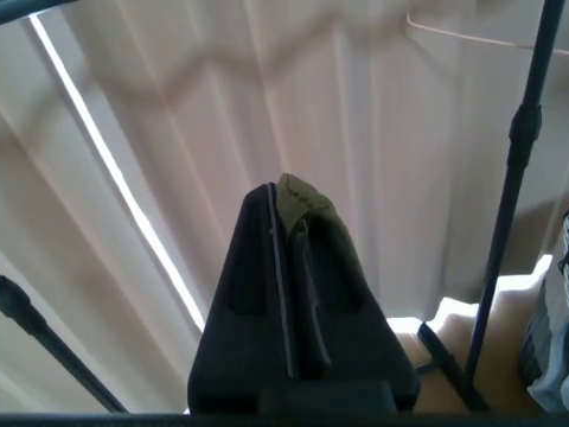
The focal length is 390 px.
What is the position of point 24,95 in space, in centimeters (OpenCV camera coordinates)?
(-35.6, -16.2, 50.0)

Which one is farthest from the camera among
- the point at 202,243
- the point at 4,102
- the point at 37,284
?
the point at 202,243

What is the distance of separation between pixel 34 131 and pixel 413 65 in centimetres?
62.6

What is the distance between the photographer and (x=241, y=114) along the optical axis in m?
0.62

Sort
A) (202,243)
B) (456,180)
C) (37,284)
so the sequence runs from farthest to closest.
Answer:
(456,180) → (202,243) → (37,284)

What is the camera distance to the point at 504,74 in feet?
2.53

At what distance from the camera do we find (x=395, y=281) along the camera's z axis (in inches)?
42.97

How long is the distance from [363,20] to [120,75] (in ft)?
1.24

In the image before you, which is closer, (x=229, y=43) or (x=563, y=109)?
(x=229, y=43)

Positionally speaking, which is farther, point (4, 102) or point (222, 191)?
point (222, 191)

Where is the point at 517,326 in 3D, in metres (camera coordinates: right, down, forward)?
(0.663, 0.325, 1.180)

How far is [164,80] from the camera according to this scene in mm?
582

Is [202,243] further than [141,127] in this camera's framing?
Yes

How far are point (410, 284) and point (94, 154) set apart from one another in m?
0.88

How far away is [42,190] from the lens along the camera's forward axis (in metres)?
0.62

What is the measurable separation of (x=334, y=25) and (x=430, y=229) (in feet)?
1.90

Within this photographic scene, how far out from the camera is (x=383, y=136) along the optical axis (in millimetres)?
781

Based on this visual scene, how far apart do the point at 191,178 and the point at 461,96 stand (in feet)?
1.74

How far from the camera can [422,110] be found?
0.76 meters

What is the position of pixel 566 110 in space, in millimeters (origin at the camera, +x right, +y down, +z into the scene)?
(596, -219, 887)

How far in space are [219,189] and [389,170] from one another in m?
0.36

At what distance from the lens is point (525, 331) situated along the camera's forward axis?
3.584ft

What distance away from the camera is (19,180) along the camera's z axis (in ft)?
1.92
